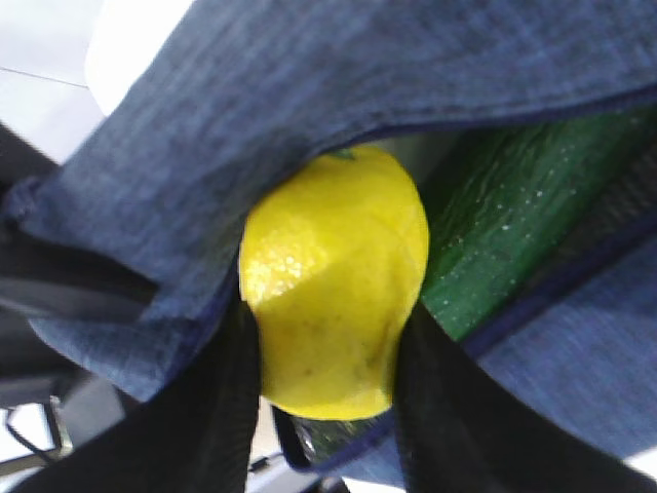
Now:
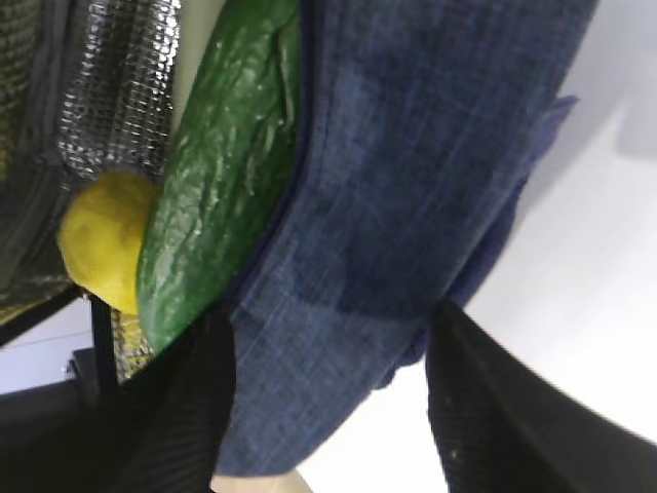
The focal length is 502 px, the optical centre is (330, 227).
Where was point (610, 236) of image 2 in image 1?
out of view
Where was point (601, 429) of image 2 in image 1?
on the gripper
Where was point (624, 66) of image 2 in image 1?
out of view
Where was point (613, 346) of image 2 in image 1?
out of view
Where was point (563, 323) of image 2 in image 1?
out of view
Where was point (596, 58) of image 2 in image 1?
out of view
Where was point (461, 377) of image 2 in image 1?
on the gripper
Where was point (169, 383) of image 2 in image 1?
on the gripper
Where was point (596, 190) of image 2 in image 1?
out of view
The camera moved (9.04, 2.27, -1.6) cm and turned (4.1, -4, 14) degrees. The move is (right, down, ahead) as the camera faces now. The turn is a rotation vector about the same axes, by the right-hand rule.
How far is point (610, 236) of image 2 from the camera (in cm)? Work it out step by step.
In image 1: out of view, so can't triangulate
Estimated depth ≈ 16.4 cm
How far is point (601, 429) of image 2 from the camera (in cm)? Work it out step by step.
In image 1: it moves with the camera, so can't triangulate
Estimated depth ≈ 6.9 cm
